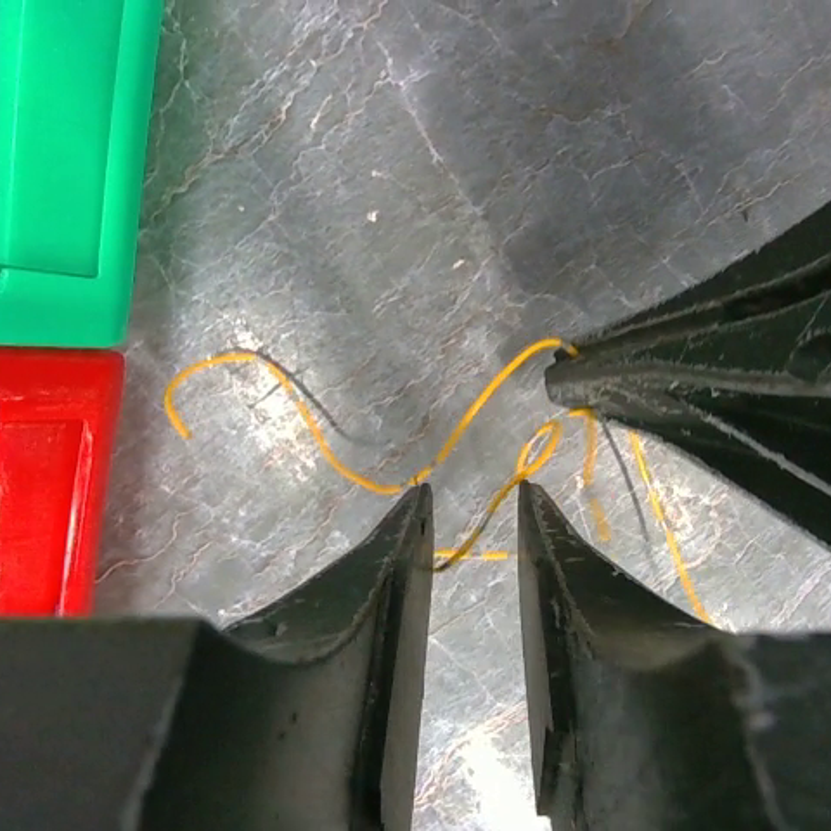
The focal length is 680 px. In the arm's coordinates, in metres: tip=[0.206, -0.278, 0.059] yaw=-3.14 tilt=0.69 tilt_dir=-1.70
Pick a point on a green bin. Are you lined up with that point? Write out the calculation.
Green bin: pixel (35, 87)
Going straight down, the gripper lands at: (456, 454)
Error right in the image ≈ -0.082 m
Error up in the image ≈ 0.084 m
Image right, in the arm's axes = (cos(yaw), sin(yaw)) = (cos(-3.14), sin(-3.14)) = (-1.000, -0.002)
Image up, in the arm's axes = (-sin(yaw), cos(yaw)) = (0.002, -1.000)
Move = error right · image right + error up · image up = -0.082 · (-1.000, -0.002) + 0.084 · (0.002, -1.000) = (0.082, -0.084) m
New position = tip + move = (0.206, -0.278) + (0.082, -0.084) = (0.288, -0.362) m
Distance to move = √(0.082² + (-0.084)²) = 0.117 m
Lined up (within 0.02 m)? 0.117 ≥ 0.02, so no
